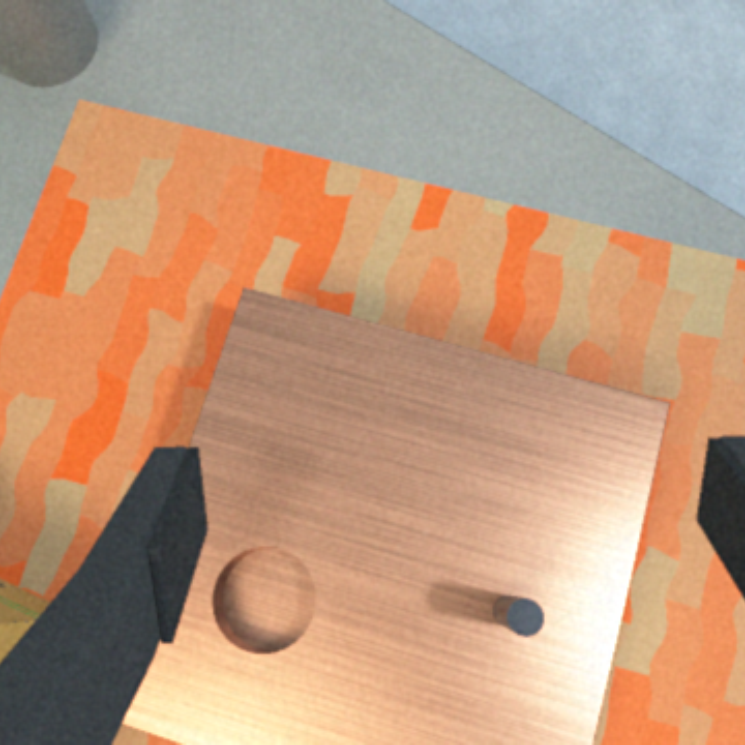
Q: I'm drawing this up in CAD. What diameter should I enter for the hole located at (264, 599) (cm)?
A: about 4 centimetres
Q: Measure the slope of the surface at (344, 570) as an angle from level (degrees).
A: about 0°
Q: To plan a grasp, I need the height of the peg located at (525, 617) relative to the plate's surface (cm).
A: about 5 centimetres
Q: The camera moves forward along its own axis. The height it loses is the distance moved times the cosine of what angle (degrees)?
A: about 14°
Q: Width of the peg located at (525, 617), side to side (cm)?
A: about 1 centimetre
